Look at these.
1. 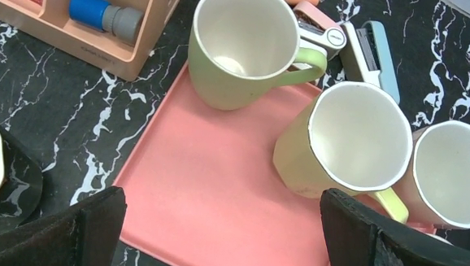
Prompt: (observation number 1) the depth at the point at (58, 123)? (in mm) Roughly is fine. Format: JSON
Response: {"value_mm": 318}

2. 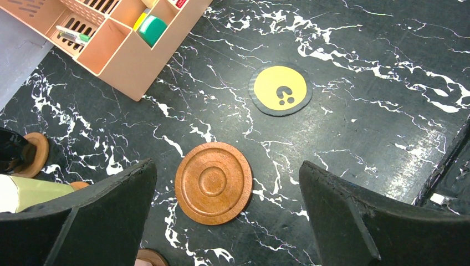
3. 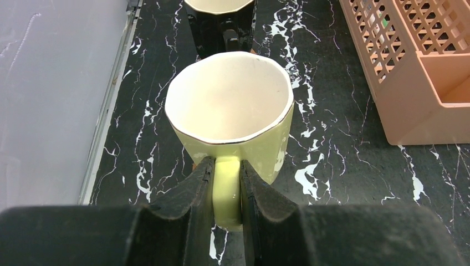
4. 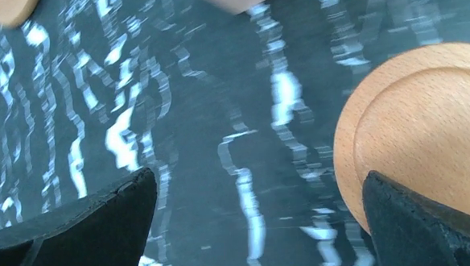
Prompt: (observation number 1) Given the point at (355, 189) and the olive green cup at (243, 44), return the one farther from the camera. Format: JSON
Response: {"value": "olive green cup at (243, 44)"}

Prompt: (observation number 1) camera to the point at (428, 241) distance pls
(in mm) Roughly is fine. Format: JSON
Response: {"value_mm": 86}

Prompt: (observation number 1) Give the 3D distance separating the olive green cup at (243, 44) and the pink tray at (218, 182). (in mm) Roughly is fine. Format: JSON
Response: {"value_mm": 131}

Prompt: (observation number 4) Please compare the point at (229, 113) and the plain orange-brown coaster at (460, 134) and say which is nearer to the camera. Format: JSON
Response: {"value": "plain orange-brown coaster at (460, 134)"}

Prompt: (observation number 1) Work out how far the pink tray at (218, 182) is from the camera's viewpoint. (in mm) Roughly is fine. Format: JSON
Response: {"value_mm": 332}

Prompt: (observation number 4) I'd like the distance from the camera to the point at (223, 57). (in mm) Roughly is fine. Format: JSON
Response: {"value_mm": 200}

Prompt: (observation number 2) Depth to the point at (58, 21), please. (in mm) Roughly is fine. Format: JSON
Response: {"value_mm": 526}

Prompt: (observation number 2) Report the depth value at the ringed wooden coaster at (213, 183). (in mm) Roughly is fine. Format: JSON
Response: {"value_mm": 322}

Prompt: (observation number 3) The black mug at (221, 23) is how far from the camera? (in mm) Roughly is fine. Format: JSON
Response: {"value_mm": 250}

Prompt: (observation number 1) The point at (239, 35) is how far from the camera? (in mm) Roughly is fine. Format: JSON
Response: {"value_mm": 325}

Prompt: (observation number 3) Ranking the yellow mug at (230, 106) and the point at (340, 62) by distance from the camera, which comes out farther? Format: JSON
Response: {"value": "point at (340, 62)"}

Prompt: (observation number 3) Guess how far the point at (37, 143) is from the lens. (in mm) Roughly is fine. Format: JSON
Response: {"value_mm": 260}

